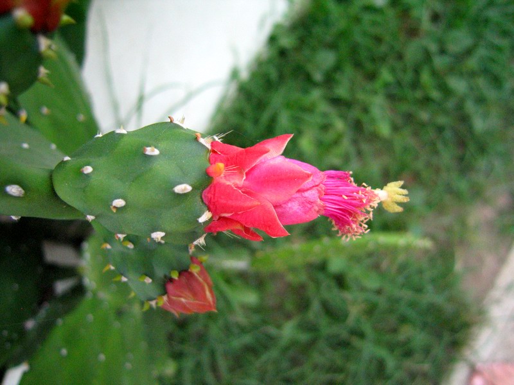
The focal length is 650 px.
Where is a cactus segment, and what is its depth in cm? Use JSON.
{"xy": [139, 183], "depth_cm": 17.7}
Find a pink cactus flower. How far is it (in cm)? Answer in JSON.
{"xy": [285, 192], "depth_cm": 18.0}
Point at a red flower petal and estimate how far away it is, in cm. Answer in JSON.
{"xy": [275, 179], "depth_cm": 18.1}
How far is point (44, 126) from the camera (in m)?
0.259
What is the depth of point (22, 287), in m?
0.259
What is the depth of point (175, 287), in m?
0.212
